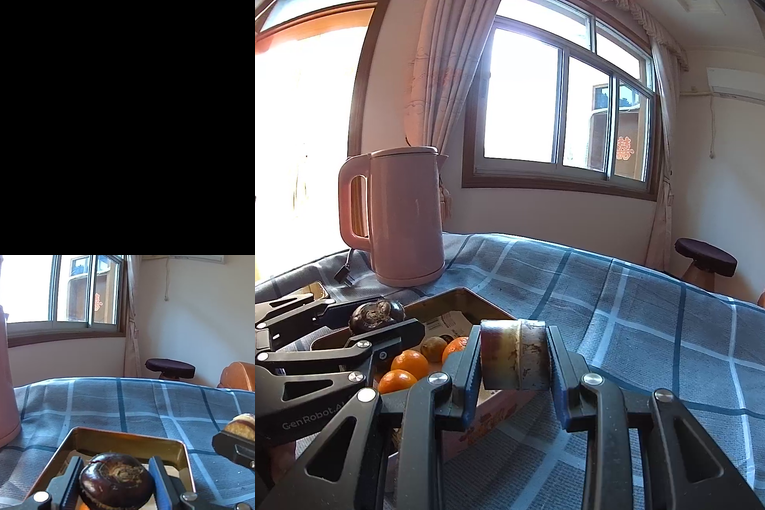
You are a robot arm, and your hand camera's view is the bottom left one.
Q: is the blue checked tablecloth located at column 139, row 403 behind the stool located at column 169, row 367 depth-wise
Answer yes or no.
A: no
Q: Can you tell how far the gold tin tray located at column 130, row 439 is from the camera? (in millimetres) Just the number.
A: 230
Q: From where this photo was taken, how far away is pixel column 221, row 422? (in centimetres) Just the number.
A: 37.3
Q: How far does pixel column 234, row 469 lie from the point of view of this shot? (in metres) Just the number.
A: 0.232
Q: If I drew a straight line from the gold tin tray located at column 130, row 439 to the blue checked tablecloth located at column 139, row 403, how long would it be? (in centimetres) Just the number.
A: 15.0
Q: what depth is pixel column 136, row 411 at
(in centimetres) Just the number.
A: 35.5
